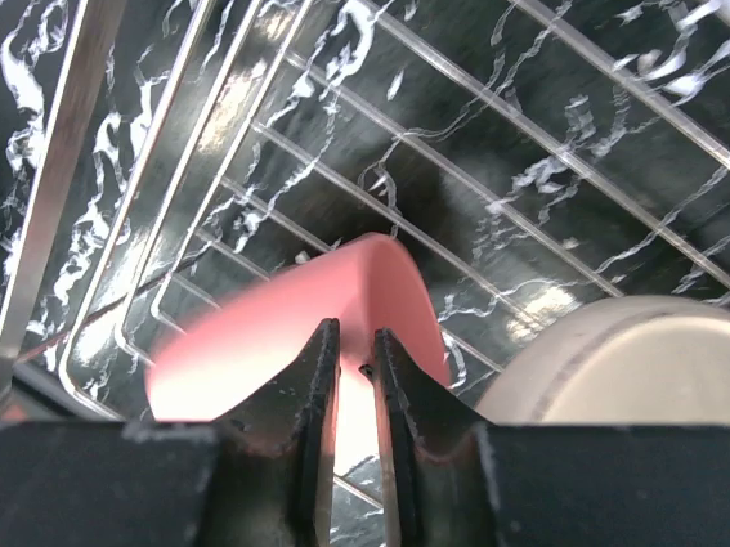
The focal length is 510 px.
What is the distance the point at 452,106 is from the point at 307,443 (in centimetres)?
16.9

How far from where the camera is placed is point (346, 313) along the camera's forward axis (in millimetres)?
154

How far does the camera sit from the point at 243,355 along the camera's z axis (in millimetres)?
173

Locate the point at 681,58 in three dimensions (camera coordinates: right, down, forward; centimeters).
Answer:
(11.5, -7.8, 18.0)

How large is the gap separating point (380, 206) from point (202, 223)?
93 millimetres

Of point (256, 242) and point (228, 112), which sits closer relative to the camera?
point (228, 112)

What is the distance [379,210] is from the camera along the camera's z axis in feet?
0.765

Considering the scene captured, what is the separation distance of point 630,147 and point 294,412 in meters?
0.180

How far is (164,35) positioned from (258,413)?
19.4 centimetres

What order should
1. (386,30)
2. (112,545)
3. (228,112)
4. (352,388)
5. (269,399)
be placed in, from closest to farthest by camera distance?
(112,545)
(269,399)
(352,388)
(386,30)
(228,112)

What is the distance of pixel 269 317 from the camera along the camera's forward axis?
0.569ft

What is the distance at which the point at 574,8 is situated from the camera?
0.588 ft

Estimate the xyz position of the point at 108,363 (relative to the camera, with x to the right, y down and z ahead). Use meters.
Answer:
(-0.166, 0.058, 0.323)

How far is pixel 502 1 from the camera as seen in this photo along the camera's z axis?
18.3 cm

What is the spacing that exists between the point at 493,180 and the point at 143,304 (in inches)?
8.17

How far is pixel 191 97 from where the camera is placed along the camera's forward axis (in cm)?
22.4

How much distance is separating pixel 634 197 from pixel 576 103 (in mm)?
47

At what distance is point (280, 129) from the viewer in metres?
0.224

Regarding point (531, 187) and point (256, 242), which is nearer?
point (531, 187)

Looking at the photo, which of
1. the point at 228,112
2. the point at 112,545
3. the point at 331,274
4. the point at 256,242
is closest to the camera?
the point at 112,545

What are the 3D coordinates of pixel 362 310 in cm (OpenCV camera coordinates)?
(-0.1, 1.1, 15.3)

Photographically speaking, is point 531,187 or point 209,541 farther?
point 531,187

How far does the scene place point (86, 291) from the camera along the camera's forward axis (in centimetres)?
29.5
